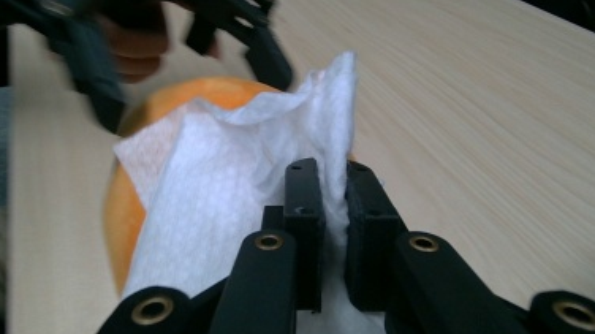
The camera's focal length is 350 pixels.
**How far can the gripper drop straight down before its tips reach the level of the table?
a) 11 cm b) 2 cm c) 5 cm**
a)

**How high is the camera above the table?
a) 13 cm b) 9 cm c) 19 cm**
c)

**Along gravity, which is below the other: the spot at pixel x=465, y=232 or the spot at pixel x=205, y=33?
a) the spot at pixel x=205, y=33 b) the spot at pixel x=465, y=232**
b)

